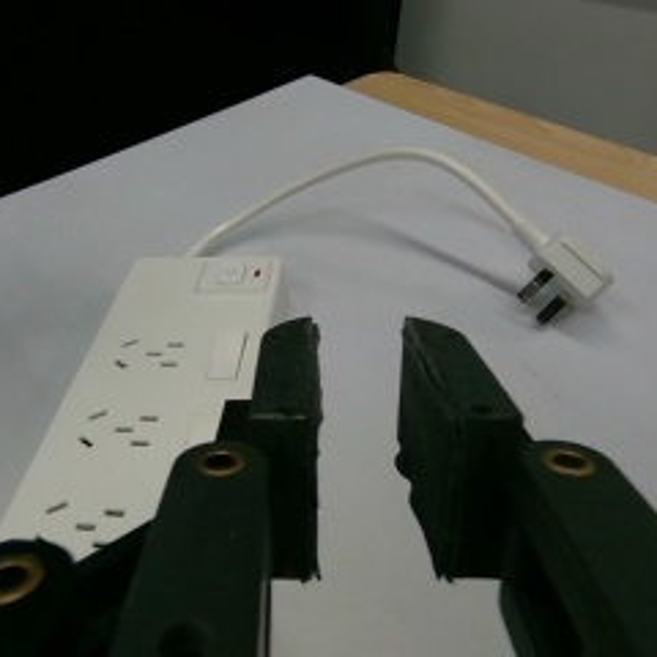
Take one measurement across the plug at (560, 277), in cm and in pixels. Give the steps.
Actual span ≈ 3.9 cm
Opposite edges: (530, 303), (591, 252)
Apparent span = √((591 - 530)² + (303 - 252)²) = 80 px
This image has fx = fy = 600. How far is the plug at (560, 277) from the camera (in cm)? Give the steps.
Depth = focal length · actual span / apparent span = 600 · 3.9 / 80 = 29.2 cm
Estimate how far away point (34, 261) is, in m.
0.385
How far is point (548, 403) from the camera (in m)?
0.265
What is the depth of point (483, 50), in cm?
146.3
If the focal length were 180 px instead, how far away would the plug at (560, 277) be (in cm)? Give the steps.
Depth = focal length · actual span / apparent span = 180 · 3.9 / 80 = 8.8 cm
